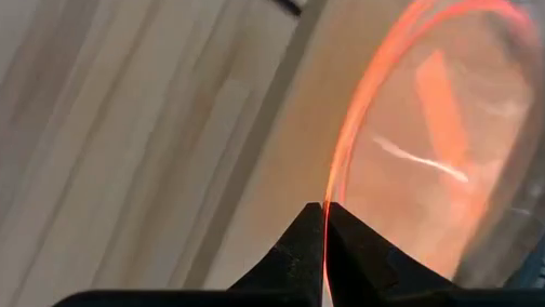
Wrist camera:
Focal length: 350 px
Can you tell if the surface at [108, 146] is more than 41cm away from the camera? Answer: Nope
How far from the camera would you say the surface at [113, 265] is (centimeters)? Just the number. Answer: 26.3
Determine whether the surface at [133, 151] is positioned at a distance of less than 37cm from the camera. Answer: Yep
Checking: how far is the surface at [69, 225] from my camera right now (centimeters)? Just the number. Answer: 23.8
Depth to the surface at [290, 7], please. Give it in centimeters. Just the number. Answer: 28.3
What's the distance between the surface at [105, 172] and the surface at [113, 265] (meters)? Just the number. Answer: 0.074
